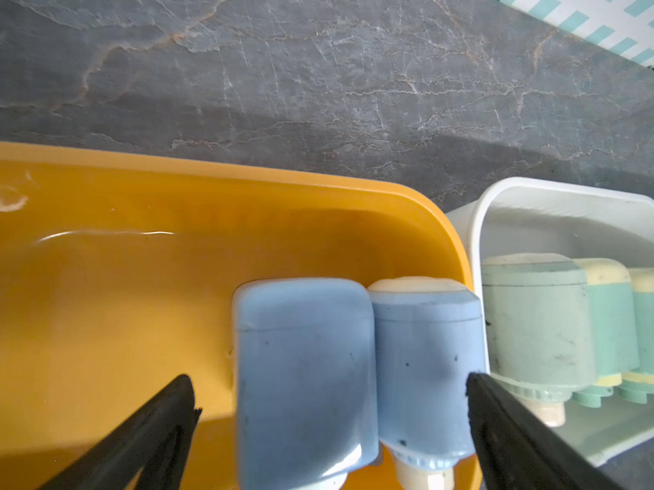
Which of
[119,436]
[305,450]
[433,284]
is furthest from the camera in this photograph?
[433,284]

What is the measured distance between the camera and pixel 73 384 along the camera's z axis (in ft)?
0.442

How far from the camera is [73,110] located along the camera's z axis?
5.83 inches

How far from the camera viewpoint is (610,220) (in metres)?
0.247

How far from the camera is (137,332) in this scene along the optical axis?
14.6 cm

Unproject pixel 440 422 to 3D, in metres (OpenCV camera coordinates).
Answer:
(0.043, 0.063, 0.106)

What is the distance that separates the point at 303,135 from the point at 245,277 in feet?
0.334

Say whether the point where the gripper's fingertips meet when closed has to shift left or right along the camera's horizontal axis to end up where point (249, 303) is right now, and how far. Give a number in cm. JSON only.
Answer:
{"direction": "left", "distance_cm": 2.7}

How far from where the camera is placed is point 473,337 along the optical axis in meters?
0.111

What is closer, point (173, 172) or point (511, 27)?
point (173, 172)

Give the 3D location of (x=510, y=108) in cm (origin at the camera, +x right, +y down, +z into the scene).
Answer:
(19.1, -13.3, 28.1)

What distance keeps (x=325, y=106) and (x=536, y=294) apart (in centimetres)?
17.4

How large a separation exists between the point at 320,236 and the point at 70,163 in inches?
4.94

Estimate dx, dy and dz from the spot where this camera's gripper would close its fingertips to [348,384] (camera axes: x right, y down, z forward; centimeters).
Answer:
(0.8, -0.1, 0.4)

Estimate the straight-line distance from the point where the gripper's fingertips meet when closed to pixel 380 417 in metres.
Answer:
0.031

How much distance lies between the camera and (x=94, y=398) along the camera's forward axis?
0.450 feet

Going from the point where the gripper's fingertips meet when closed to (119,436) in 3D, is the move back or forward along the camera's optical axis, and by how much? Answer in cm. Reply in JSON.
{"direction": "back", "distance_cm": 2.6}

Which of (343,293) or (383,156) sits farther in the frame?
(383,156)

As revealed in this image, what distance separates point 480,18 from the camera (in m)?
0.282

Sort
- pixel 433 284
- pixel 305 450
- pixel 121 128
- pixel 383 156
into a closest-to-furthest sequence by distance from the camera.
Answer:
pixel 305 450 < pixel 433 284 < pixel 121 128 < pixel 383 156

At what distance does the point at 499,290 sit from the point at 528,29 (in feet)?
1.097

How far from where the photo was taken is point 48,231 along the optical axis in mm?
133

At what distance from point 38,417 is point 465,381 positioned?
191 mm

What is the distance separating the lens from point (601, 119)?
344 millimetres

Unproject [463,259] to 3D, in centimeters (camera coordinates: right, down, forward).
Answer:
(7.4, 0.7, 14.8)

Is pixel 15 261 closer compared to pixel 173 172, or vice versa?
pixel 173 172

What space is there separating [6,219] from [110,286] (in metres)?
0.047
